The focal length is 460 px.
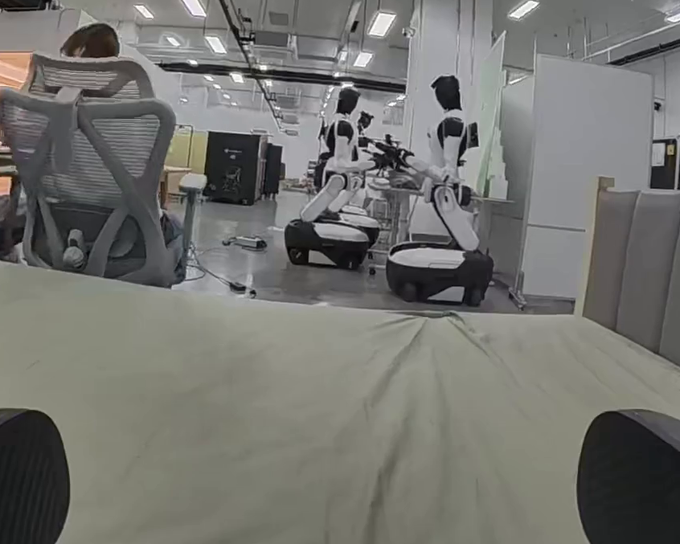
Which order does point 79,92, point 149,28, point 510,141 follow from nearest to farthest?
point 79,92 → point 510,141 → point 149,28

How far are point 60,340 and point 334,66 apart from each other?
781.6 cm

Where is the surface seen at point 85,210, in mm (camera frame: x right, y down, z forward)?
(-700, -148, 1126)

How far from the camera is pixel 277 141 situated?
764.1 centimetres

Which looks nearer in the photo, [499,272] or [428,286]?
[428,286]

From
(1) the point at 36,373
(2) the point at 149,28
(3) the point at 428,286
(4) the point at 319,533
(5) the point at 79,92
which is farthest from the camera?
(2) the point at 149,28

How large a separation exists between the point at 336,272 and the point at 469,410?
3.07 meters

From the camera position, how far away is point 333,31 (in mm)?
7497

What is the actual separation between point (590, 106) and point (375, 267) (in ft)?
7.00

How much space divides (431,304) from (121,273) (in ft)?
6.86

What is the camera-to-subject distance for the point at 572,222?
9.657ft

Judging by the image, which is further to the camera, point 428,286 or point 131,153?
point 428,286

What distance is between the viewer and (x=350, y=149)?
11.864 ft

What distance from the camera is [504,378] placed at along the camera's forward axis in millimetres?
750

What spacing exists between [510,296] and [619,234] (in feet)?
7.77

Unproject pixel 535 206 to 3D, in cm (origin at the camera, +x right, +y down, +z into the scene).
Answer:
(135.2, -41.7, 295.2)

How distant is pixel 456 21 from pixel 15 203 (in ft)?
18.81

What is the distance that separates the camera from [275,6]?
288.78 inches

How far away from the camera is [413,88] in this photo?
5.67 metres

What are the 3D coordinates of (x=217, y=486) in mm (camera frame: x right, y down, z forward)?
(-120, 221, 427)

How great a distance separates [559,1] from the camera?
5990 mm

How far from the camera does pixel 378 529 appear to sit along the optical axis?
15.48 inches

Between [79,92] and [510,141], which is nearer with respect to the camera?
[79,92]
